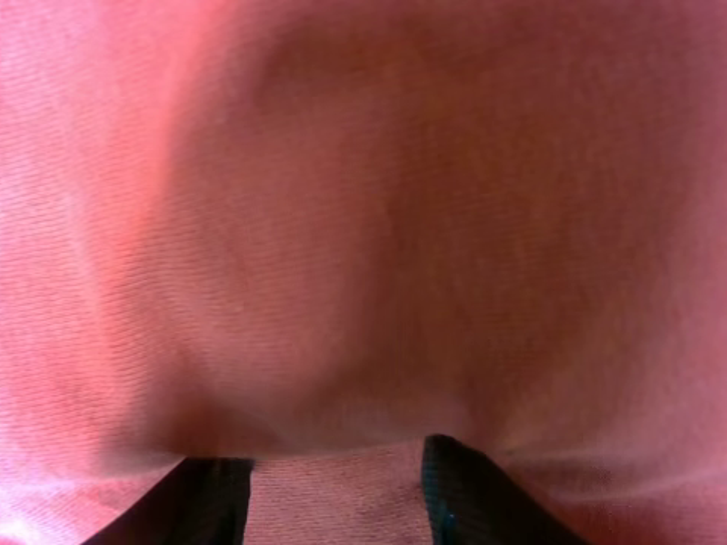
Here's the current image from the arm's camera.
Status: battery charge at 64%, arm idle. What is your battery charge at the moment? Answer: 64%
To point the jaws dead-on at the red cloth at 341,227, how much should they move horizontally and vertically in the gripper frame (m)? Answer in a sentence. Answer: The move is 0.001 m to the right and 0.045 m up.
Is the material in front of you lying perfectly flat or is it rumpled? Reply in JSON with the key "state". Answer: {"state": "rumpled"}
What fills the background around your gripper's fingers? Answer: Reddish fabric fills the whole view around the fingers.
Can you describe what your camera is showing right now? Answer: A close-up of reddish cloth with soft folds and shadows fills the view, with two dark gripper fingertips at the bottom edge.
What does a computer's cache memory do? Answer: It keeps recently or frequently used data close at hand so the processor can reach it faster.
